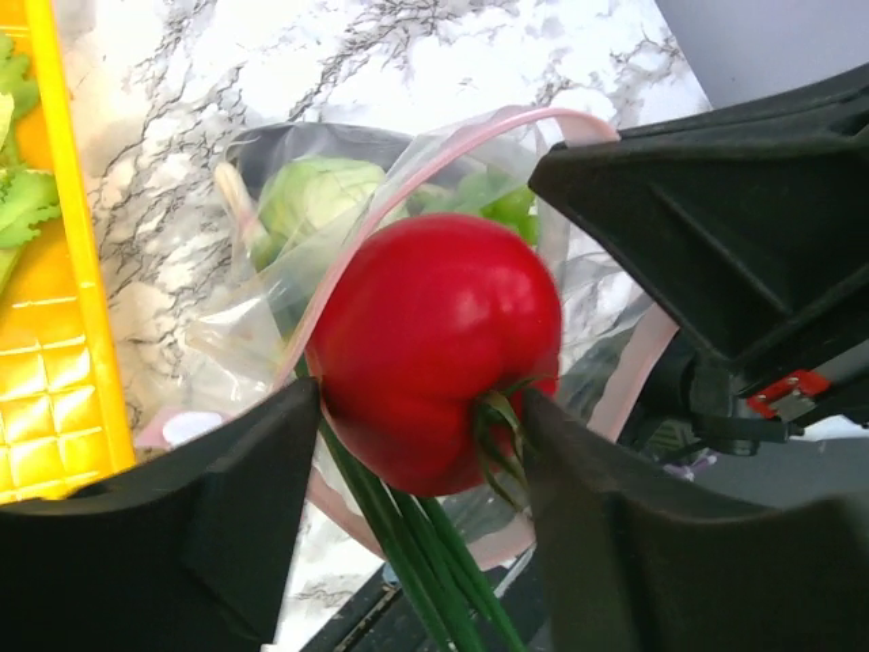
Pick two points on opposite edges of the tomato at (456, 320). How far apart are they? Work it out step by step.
Actual size ~ 7.4 cm
Endpoints: (351, 453), (521, 239)
Size in pixels = sqrt((521 - 351)**2 + (453 - 239)**2) = 273 px
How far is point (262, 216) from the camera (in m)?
0.291
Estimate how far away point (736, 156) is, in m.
0.122
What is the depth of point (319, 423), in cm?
16.4
